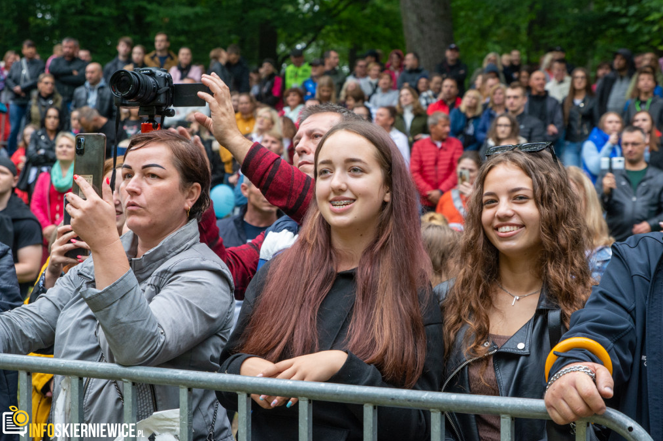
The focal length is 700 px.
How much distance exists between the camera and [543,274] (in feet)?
8.58

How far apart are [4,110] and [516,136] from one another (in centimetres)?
968

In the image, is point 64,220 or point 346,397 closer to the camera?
point 346,397

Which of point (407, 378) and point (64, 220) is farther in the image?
point (64, 220)

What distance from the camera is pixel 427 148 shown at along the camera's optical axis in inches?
355

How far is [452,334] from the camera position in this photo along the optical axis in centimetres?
253

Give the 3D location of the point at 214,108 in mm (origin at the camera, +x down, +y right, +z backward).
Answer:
(-495, -514, -3080)

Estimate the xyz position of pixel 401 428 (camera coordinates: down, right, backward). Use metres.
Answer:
(0.65, 0.22, -2.18)

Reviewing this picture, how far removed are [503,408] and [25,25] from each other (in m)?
18.8

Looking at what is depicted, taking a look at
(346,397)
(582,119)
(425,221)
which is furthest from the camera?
(582,119)

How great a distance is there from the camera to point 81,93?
12.5 meters

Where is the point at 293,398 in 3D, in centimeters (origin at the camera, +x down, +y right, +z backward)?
(54, -12, -213)

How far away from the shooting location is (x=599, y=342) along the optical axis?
6.70ft

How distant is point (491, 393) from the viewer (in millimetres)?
2410

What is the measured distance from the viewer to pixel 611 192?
701 cm

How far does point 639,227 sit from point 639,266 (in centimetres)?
494

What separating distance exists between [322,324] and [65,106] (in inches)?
425

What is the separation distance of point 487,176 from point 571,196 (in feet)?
1.10

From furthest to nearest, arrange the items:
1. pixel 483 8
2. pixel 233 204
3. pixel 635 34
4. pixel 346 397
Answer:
1. pixel 483 8
2. pixel 635 34
3. pixel 233 204
4. pixel 346 397

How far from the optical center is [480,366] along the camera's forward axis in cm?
246

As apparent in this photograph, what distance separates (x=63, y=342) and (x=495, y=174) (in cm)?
174

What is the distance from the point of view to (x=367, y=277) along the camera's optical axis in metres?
2.43
